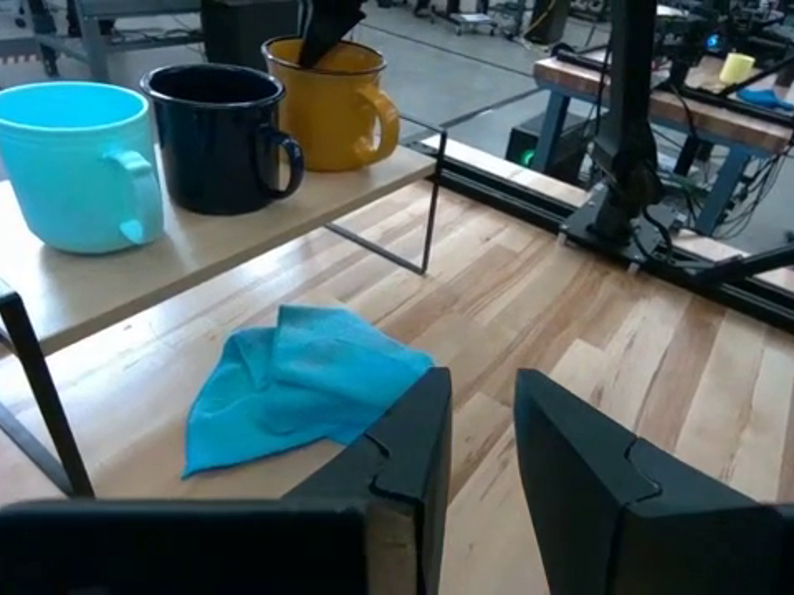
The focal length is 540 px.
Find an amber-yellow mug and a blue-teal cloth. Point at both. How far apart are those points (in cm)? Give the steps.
Amber-yellow mug: at (333, 108), depth ≈ 45.9 cm
Blue-teal cloth: at (311, 374), depth ≈ 43.4 cm
Difference in the image plane ≈ 22.5 cm
Depth difference = 45.9 − 43.4 = 2.5 cm
Straight-line distance = √(difference in the image plane² + depth difference²) = √(22.5² + 2.5²) = 22.6 cm
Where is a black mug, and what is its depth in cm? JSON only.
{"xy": [204, 157], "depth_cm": 38.5}
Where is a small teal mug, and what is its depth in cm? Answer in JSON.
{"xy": [86, 134], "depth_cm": 29.9}
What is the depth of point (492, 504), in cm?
42.1
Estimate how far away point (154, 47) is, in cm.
333.8
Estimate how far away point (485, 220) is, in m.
0.793
